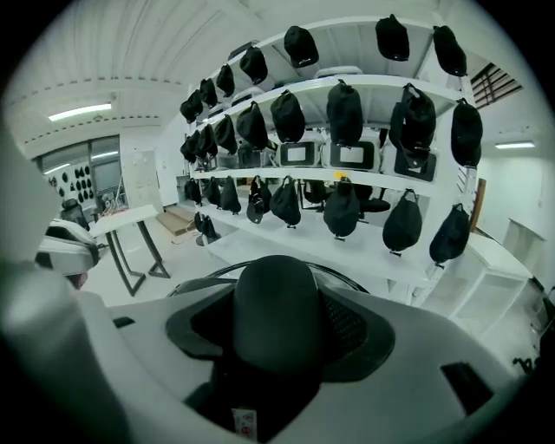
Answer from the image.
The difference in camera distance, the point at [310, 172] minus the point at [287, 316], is 48.9 cm.
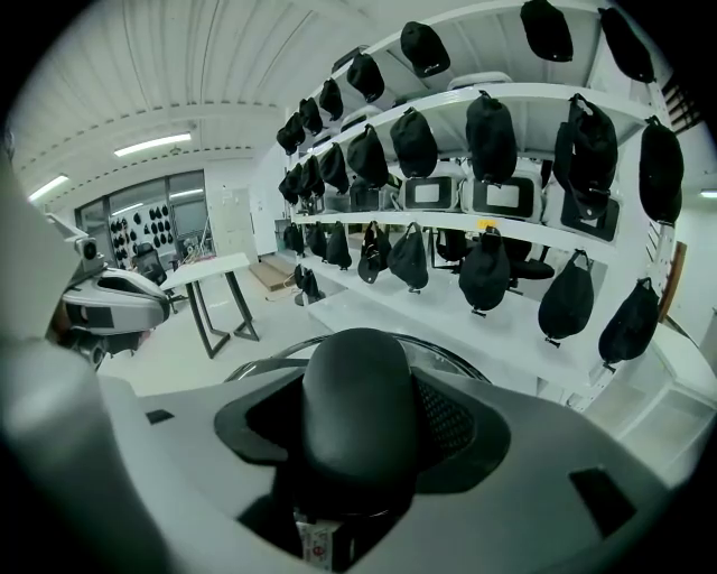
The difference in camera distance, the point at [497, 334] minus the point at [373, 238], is -24.8 cm.
